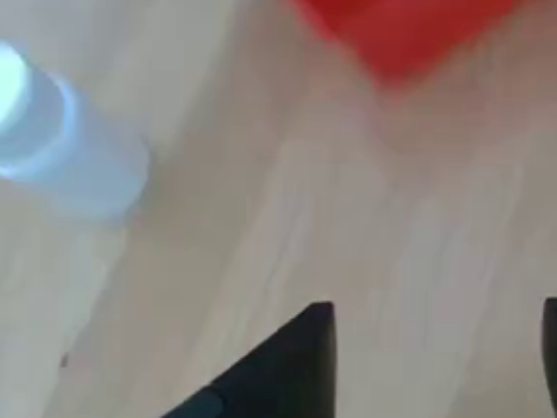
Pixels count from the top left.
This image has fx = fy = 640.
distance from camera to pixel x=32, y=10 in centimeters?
32.8 cm

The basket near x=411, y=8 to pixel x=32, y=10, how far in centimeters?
21.5 cm

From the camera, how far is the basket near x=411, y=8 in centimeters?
18.5 cm

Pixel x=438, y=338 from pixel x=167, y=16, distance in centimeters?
18.8 cm

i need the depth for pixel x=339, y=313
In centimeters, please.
21.9 cm

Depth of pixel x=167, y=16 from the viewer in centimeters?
29.5 cm

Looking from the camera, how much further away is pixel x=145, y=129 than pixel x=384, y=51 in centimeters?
7.5 cm

